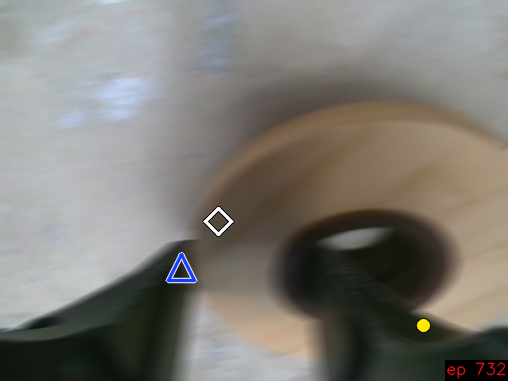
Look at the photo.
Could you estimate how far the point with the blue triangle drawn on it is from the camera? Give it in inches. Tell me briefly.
Depth: 4.8 in.
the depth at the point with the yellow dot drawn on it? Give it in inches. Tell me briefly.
2.8 in.
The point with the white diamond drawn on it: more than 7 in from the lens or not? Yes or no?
no
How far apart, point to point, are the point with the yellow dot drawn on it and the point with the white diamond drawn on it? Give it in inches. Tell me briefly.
I get 2.6 in.
